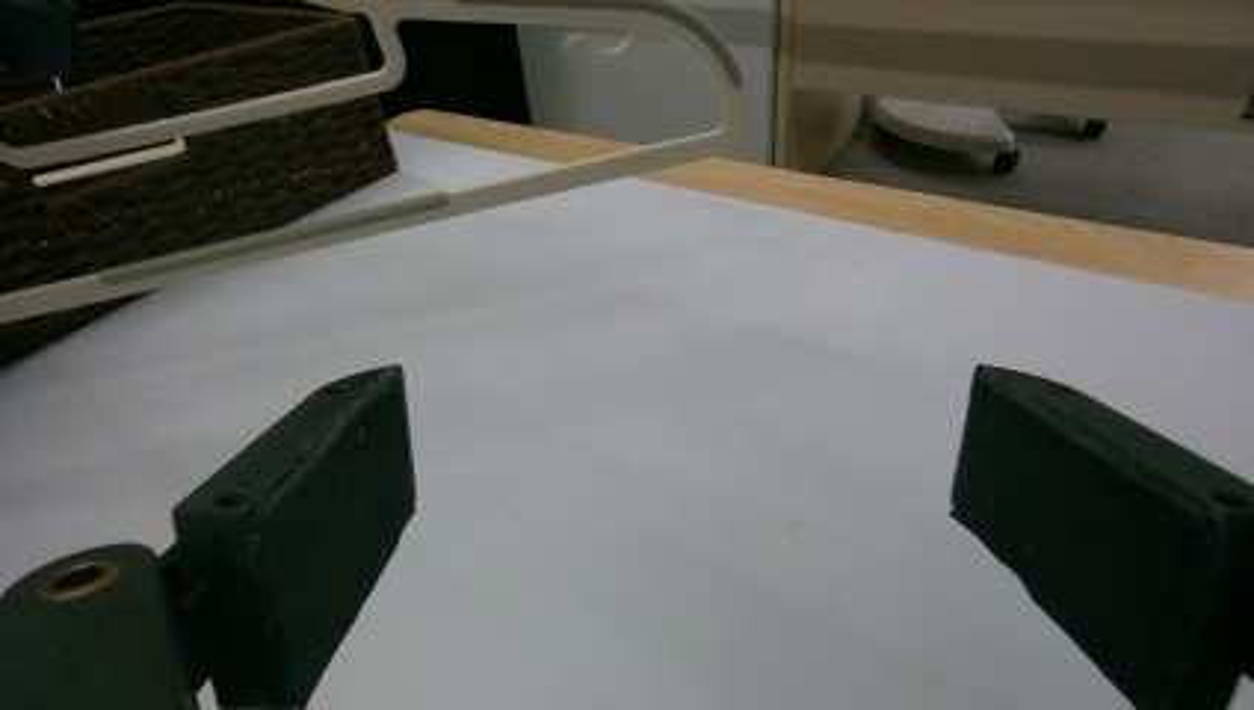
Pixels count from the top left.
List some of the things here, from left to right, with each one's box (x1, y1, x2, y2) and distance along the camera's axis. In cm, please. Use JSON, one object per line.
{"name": "brown wicker basket", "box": [0, 3, 396, 367], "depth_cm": 58.9}
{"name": "office chair base", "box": [872, 98, 1020, 175], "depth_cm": 167.4}

